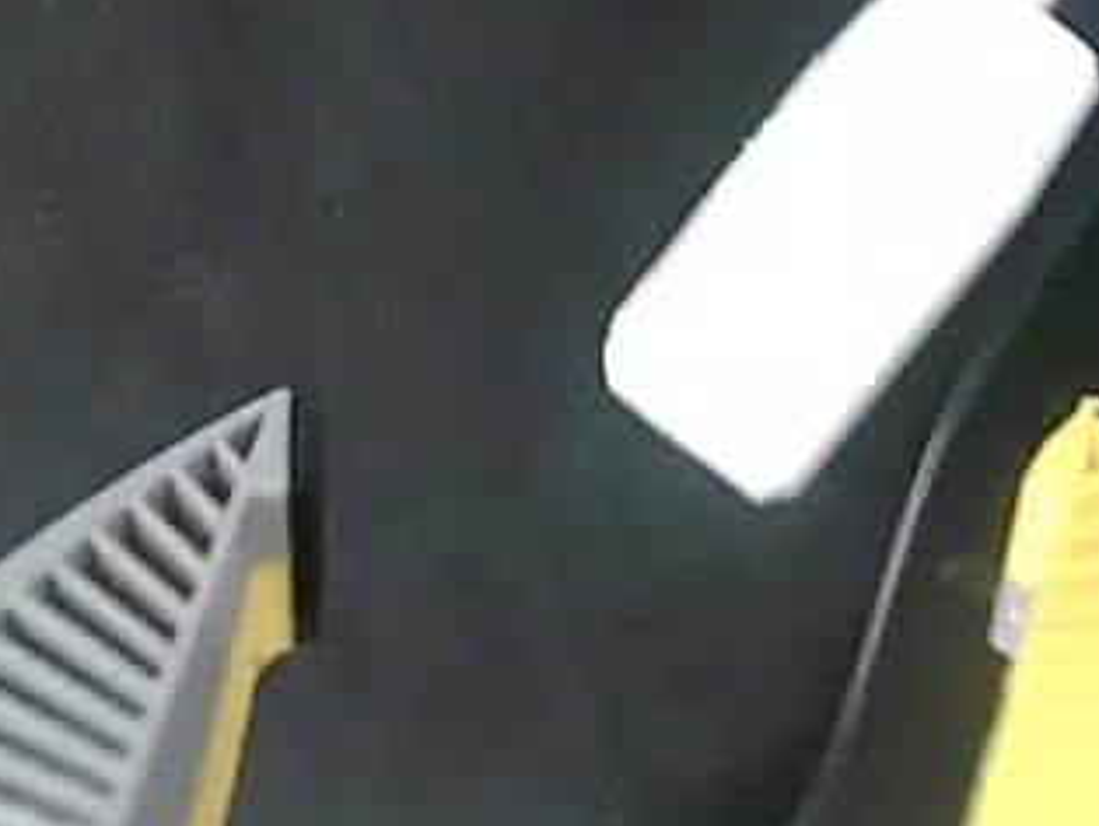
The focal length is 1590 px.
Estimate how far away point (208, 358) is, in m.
0.17
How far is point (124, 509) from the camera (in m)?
0.11
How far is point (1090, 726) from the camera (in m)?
0.08
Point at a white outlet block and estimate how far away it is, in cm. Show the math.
Position in the image: (848, 222)
Edge pixels: (771, 113), (973, 275)
Span in pixels = sqrt((973 - 771)**2 + (275 - 113)**2) = 259 px
True span ~ 2.1 cm
Distance from the camera = focal length * true span / span in pixels = 1590 * 2.1 / 259 = 12.9 cm
